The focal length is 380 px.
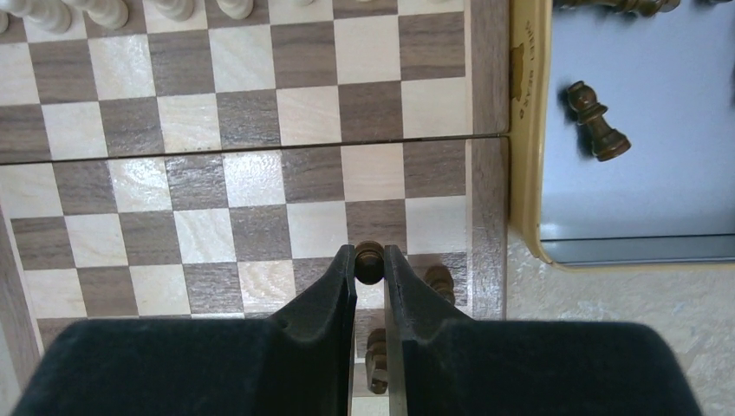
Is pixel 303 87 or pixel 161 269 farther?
pixel 161 269

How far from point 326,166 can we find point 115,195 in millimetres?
114

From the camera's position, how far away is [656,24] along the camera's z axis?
0.192 meters

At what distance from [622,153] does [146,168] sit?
244 millimetres

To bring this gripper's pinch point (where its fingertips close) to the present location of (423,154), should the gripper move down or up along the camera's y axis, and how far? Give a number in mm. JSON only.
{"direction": "up", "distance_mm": 45}

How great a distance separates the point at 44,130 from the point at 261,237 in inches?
4.89

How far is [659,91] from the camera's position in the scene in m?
0.197

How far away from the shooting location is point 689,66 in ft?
0.639

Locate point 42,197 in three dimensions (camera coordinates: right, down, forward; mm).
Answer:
(-178, -9, 199)

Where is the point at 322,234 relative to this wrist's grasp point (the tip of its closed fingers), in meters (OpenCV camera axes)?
(-0.025, -0.005, 0.048)

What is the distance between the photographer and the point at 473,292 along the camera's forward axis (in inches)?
7.89

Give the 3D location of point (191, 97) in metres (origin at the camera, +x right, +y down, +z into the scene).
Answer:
(-0.091, -0.058, 0.186)

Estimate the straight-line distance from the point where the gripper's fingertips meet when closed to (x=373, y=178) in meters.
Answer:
0.053

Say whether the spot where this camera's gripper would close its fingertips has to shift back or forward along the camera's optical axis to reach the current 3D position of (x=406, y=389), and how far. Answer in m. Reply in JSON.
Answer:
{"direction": "back", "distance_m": 0.093}

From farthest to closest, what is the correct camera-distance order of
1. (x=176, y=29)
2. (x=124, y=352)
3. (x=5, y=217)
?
(x=5, y=217) > (x=176, y=29) > (x=124, y=352)

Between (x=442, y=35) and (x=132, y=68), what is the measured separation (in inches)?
6.02

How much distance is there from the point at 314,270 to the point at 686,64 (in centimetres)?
22.3

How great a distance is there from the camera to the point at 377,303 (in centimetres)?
20.4

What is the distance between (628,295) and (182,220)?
0.851ft

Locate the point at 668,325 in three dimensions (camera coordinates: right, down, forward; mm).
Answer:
(179, 68, 226)

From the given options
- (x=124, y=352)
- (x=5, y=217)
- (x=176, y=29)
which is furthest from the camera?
(x=5, y=217)

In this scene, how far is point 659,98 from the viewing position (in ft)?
0.650

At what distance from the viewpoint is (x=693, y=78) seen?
0.642ft

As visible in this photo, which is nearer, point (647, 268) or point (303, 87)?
point (303, 87)

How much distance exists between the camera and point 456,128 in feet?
0.603

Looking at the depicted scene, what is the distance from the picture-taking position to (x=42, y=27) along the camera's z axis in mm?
182
